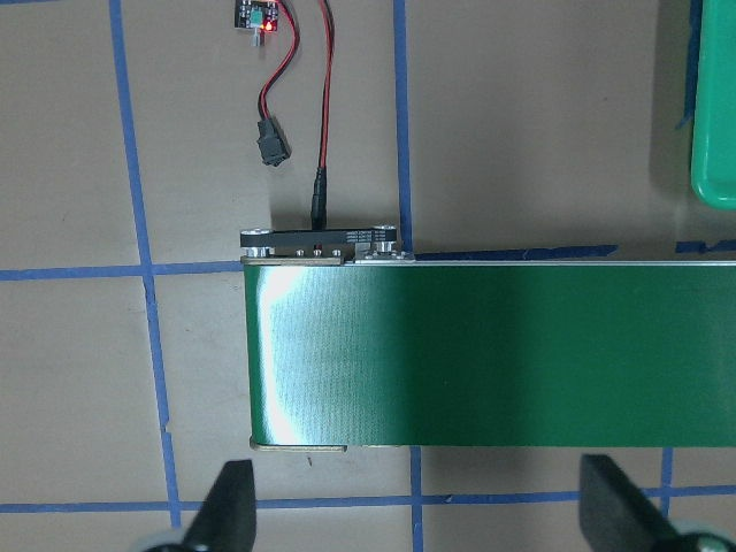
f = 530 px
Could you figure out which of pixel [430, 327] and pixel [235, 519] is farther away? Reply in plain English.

Between pixel [430, 327] and pixel [235, 519], the one lying at greater depth is pixel [430, 327].

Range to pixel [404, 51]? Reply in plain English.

The camera sees pixel [404, 51] at a depth of 451 millimeters.

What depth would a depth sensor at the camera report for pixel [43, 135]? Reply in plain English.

From where the picture was taken, pixel [43, 135] is about 471 millimeters away.

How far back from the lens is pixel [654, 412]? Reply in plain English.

From the lens, pixel [654, 412] is about 423 millimeters away.

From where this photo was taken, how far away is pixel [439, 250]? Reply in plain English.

From the viewpoint of this photo, pixel [439, 250] is 480 millimeters away.

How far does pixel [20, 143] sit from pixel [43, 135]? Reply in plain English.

The real-world distance between pixel [43, 135] and pixel [20, 143] is approximately 23 millimeters.

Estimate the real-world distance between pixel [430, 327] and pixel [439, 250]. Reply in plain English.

The distance separating pixel [430, 327] and pixel [439, 250] is roughly 90 millimeters.

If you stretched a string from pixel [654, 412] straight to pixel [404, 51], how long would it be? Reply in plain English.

Taking depth into account, pixel [654, 412] and pixel [404, 51] are 359 millimeters apart.

